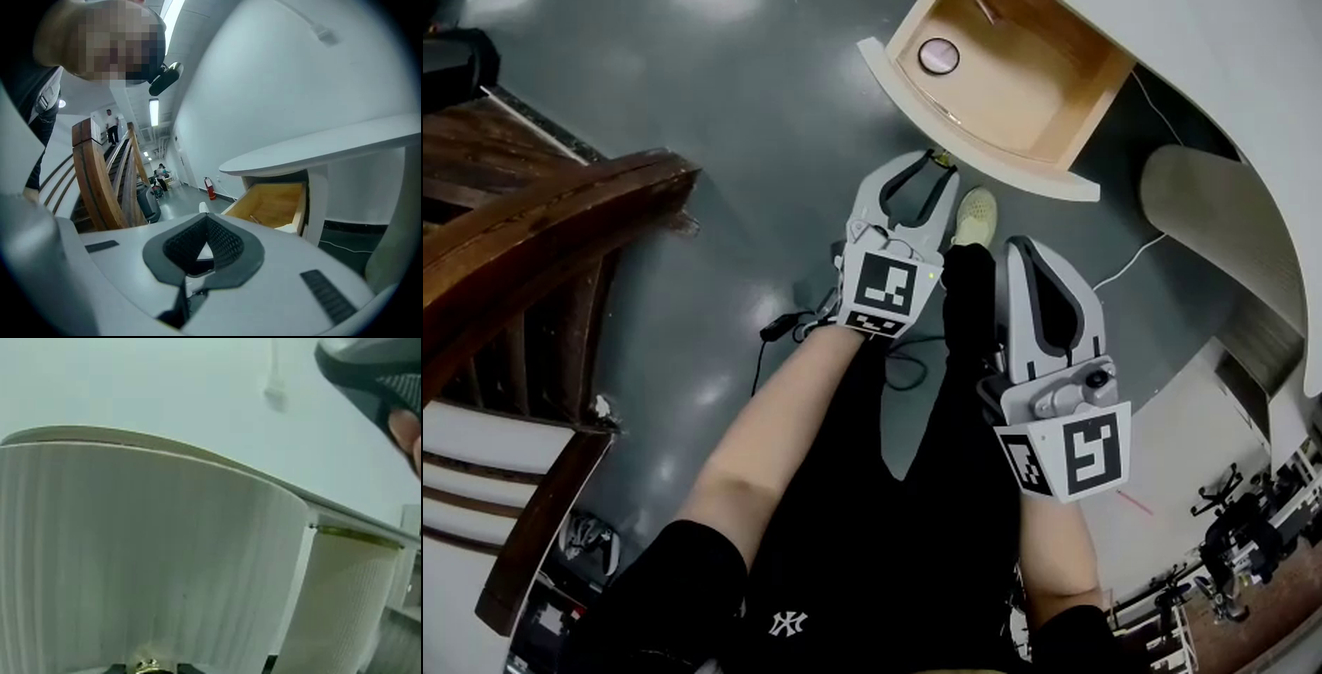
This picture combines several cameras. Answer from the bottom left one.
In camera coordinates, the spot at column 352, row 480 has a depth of 115 centimetres.
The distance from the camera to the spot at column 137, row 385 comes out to 88 centimetres.
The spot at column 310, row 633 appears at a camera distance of 64 centimetres.
